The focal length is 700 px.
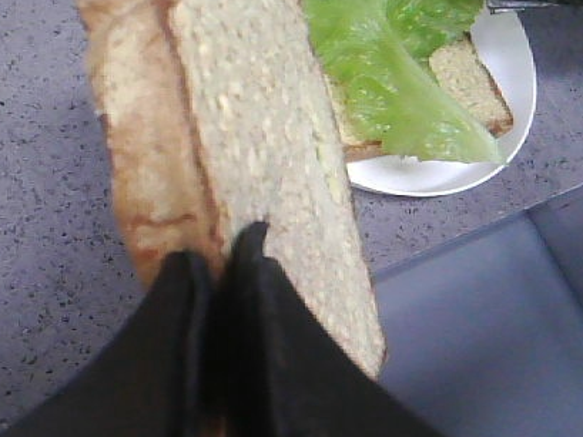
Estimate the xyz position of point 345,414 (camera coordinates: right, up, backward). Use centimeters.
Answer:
(0.5, -1.9, -7.2)

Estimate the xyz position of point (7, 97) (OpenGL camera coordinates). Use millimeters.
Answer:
(-129, 55, -305)

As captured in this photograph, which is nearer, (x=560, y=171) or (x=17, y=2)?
(x=17, y=2)

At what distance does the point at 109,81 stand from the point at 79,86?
22.6 cm

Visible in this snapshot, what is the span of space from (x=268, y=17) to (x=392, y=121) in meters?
0.193

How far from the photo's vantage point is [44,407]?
2.77 inches

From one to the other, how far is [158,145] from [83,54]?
0.240 m

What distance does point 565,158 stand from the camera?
41.9 centimetres

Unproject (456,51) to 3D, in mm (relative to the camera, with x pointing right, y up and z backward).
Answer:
(90, 92, -386)

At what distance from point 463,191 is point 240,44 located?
0.893 ft

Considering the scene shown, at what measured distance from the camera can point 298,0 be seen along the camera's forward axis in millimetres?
178

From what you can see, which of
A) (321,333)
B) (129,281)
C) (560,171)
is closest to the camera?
(321,333)

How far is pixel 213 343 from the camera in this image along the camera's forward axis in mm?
112

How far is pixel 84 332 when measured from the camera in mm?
287

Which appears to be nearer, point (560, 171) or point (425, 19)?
point (425, 19)

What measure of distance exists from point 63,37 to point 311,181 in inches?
8.47

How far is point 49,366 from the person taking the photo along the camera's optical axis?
279 millimetres

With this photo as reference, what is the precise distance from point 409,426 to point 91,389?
3.3 cm

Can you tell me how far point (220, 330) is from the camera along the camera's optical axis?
0.114 meters

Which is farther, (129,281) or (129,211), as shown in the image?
(129,281)

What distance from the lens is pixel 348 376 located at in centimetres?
8.3

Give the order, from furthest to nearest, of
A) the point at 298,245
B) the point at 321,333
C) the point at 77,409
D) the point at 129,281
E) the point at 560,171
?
the point at 560,171 > the point at 129,281 > the point at 298,245 > the point at 321,333 > the point at 77,409

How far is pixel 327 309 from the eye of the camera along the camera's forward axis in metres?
0.156
